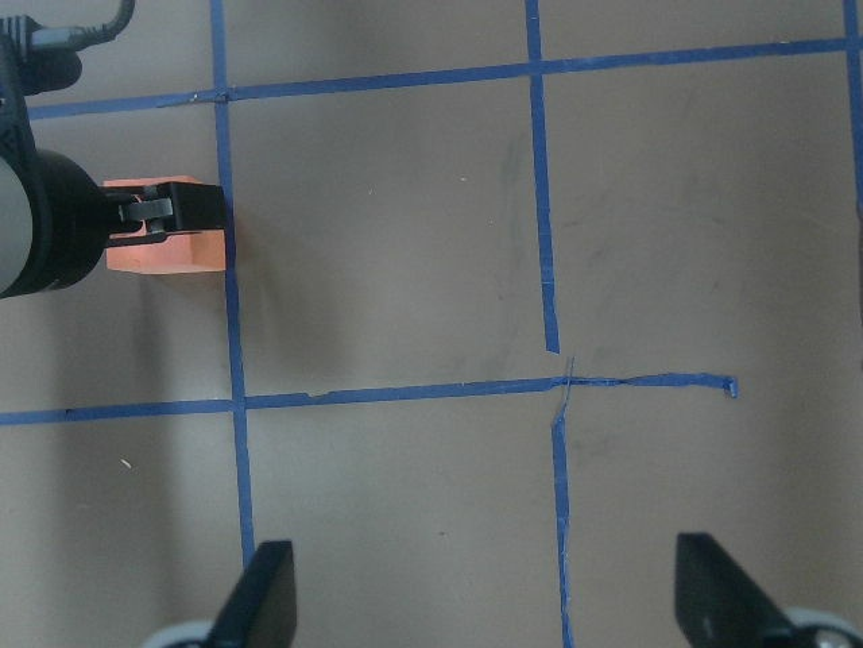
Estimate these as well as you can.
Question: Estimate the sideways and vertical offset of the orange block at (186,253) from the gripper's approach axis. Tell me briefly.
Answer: You'd move 18.4 cm to the left and 7.9 cm up.

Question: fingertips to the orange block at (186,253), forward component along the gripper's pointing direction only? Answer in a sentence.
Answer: The axial distance from the jaws to the orange block at (186,253) is 27.5 cm.

